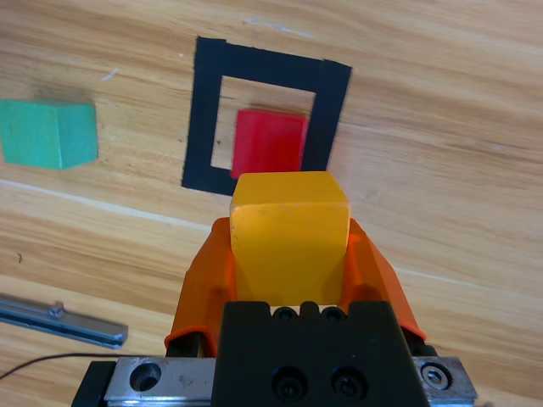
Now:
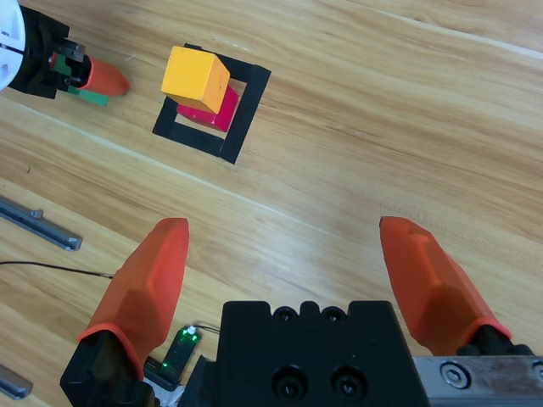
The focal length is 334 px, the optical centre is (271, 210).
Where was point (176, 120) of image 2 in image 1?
[214, 164]
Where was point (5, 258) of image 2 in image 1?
[36, 357]
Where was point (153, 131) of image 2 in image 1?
[183, 184]
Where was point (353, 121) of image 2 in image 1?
[489, 131]
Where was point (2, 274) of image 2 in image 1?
[41, 373]
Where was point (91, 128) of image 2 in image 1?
[86, 191]
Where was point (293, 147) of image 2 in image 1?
[400, 181]
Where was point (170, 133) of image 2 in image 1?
[208, 184]
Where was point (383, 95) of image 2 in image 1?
[538, 83]
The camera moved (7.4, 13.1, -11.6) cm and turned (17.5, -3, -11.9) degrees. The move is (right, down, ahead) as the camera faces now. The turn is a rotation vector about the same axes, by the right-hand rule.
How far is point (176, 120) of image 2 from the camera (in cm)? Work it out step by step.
In image 1: (214, 164)
Lens distortion: small
Without the rotation = (214, 164) rotated by (-17.5, 3, 11.9) degrees = (232, 257)
Parallax in y = 257 - 120 = 137 px
Pixels from centre = 257 - 210 = 47 px
Depth = (focal length * move down - pixels from centre * move ahead) / parallax = (334 * 13.1 - 47 * (-11.6)) / 137 = (4375.4 - (-545.2)) / 137 = 4920.6 / 137 = 35.9 cm
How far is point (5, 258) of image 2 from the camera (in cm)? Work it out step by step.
In image 1: (36, 357)
Lens distortion: small
Without the rotation = (36, 357) rotated by (-17.5, 3, 11.9) degrees = (-17, 429)
Parallax in y = 429 - 258 = 171 px
Pixels from centre = 429 - 210 = 219 px
Depth = (focal length * move down - pixels from centre * move ahead) / parallax = (334 * 13.1 - 219 * (-11.6)) / 171 = (4375.4 - (-2540.4)) / 171 = 6915.8 / 171 = 40.4 cm
